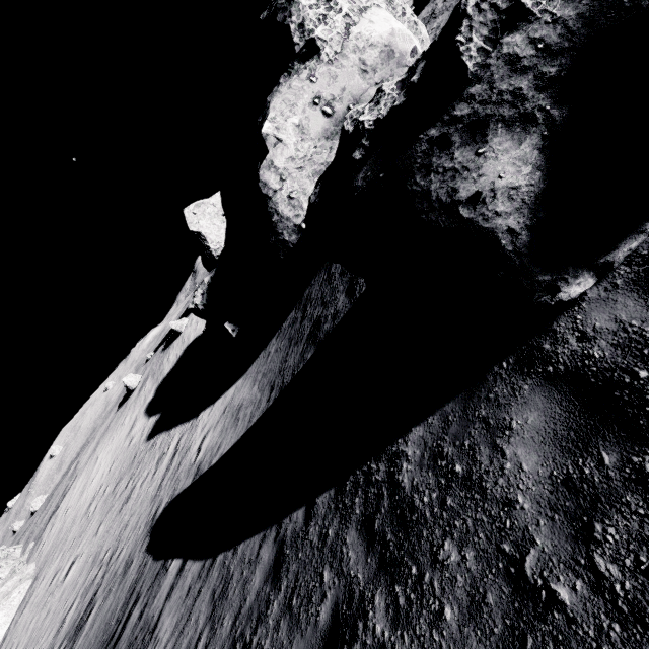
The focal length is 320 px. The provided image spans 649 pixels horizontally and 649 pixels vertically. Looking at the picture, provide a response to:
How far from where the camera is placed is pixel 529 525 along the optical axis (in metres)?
2.61

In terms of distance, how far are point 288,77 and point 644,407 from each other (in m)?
16.8

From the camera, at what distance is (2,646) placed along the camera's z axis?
23.6 meters

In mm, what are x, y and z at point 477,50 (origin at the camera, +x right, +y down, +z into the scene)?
(1583, -2845, 3365)

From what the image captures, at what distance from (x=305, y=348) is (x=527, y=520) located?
954 centimetres

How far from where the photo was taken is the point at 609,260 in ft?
10.0

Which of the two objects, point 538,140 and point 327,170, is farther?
point 327,170

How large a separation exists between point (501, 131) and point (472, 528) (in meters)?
3.94

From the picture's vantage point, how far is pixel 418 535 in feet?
11.6

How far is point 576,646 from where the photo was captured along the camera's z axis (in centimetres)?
204

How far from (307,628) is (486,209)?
18.4 ft

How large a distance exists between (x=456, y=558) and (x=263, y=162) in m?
14.7

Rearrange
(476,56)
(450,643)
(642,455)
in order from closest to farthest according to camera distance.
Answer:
(642,455), (450,643), (476,56)

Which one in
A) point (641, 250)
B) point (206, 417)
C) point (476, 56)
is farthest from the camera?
point (206, 417)

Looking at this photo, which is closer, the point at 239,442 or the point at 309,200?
the point at 309,200

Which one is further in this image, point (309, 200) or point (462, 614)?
point (309, 200)

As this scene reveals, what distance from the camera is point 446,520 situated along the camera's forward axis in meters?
3.31

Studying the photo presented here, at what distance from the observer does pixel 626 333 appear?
108 inches

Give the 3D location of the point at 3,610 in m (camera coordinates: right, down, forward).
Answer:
(-25.33, 22.61, 25.61)

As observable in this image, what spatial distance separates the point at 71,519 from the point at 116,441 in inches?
273

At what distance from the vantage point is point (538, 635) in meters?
2.22

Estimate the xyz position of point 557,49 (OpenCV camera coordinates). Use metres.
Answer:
(2.18, -2.58, 3.04)

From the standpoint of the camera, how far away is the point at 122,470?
89.8 ft
